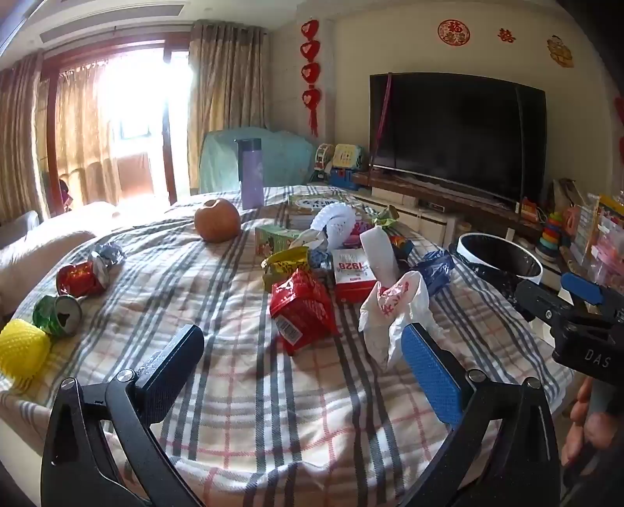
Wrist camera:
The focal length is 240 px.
Prompt: distance camera the spot at pixel (421,286)
[A] 17.8 centimeters [B] 30.7 centimeters [C] 6.0 centimeters [D] 10.3 centimeters
Response: A

Prompt: distance camera the spot at pixel (107,239)
[A] 44.3 centimeters [B] 87.7 centimeters
Response: A

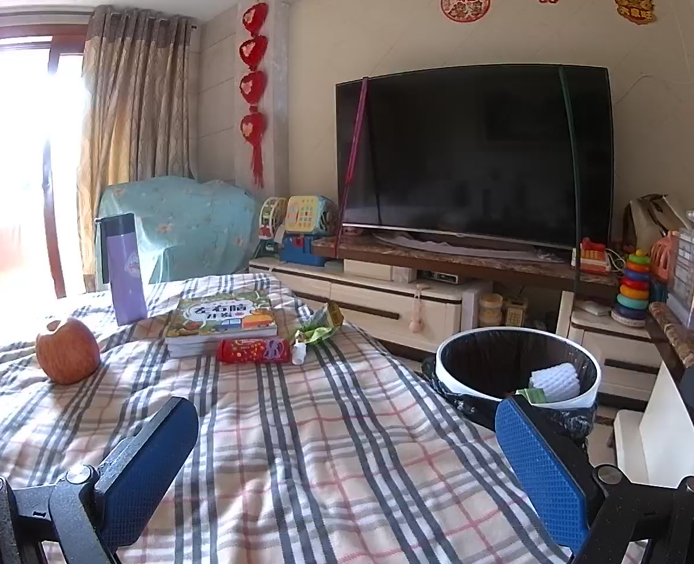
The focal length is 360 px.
Prompt: distance camera the spot at pixel (447,343)
[A] 12.4 centimeters [B] 28.4 centimeters [C] 42.9 centimeters [D] 18.8 centimeters
Response: C

Prompt: distance camera the spot at pixel (156,100)
[A] 218.8 centimeters [B] 388.0 centimeters
Response: A

